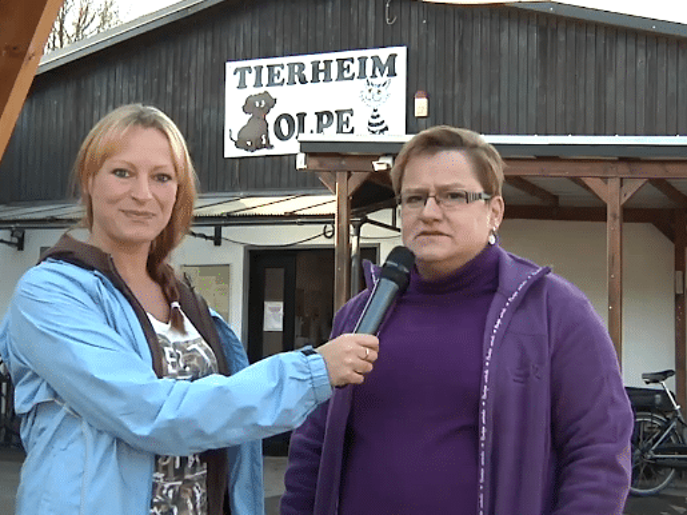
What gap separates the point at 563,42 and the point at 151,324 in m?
11.0

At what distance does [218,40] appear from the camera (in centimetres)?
1451

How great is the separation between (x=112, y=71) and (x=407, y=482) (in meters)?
13.6

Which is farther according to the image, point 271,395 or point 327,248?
point 327,248

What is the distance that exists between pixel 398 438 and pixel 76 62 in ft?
45.1

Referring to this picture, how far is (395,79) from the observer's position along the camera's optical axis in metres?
13.2

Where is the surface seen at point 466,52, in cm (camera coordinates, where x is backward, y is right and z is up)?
(-1301, 154, 257)

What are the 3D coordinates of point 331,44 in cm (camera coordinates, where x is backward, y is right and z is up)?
(-1373, -16, 281)

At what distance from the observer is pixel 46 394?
2127mm

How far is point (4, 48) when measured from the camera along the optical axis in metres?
2.41

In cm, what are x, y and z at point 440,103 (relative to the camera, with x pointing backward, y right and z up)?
(-1306, 123, 194)

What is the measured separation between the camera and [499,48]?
12846 millimetres

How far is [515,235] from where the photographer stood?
460 inches

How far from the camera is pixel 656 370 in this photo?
1132 centimetres

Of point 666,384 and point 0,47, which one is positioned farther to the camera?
point 666,384

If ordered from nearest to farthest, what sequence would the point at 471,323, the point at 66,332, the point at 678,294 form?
1. the point at 66,332
2. the point at 471,323
3. the point at 678,294

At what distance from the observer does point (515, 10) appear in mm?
12754

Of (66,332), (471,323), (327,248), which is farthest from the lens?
(327,248)

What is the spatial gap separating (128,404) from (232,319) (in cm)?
1128

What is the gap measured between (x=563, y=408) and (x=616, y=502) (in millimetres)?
242

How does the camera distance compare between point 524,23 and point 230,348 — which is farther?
point 524,23

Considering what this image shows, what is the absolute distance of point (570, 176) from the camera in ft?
29.0

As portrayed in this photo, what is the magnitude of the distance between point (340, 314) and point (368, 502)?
1.85 feet
